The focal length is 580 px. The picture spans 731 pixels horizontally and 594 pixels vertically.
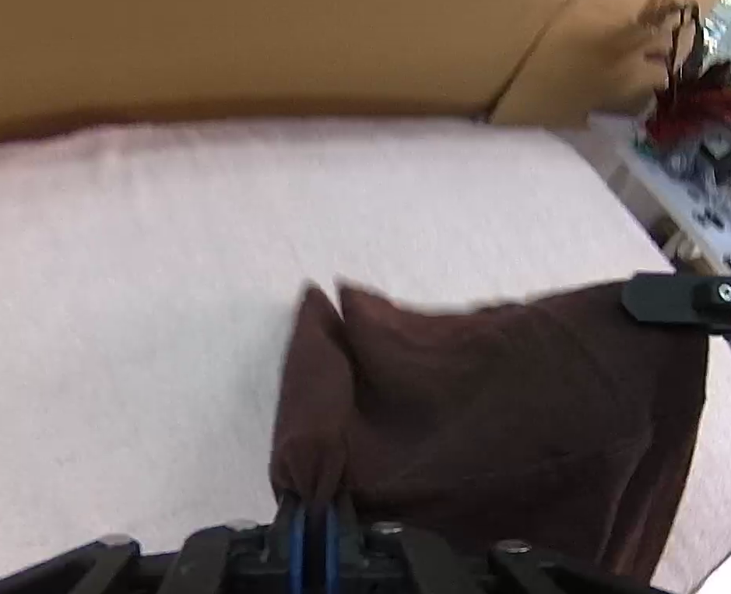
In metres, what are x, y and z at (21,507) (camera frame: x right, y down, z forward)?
(-0.152, 0.091, 0.212)

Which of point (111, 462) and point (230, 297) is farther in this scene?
point (230, 297)

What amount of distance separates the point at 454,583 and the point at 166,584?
1.66 inches

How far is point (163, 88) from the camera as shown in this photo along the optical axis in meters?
0.384

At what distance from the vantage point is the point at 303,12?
38.0cm

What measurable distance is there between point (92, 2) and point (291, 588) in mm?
350

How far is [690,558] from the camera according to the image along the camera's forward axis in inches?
11.00

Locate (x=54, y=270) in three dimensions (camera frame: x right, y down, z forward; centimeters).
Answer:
(-18.2, -1.9, 30.7)

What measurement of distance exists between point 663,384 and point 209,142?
0.361 metres

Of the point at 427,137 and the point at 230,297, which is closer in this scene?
the point at 230,297

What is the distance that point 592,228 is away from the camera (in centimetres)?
48.2

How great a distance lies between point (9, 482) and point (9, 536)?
1.08 inches

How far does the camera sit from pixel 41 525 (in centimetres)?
21.1

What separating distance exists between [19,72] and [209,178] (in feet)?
0.510

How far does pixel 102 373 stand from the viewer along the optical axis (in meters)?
0.276

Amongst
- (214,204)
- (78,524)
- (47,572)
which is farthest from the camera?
(214,204)

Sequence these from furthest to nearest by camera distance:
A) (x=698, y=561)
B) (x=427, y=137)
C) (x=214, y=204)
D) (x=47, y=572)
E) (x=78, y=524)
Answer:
(x=427, y=137)
(x=214, y=204)
(x=698, y=561)
(x=78, y=524)
(x=47, y=572)

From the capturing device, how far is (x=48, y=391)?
258 millimetres

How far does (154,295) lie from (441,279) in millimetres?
184

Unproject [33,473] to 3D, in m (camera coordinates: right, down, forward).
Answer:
(-0.152, 0.078, 0.226)

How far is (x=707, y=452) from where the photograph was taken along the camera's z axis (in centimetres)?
33.8

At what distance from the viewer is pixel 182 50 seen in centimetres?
36.4

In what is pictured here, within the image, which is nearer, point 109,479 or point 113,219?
point 109,479
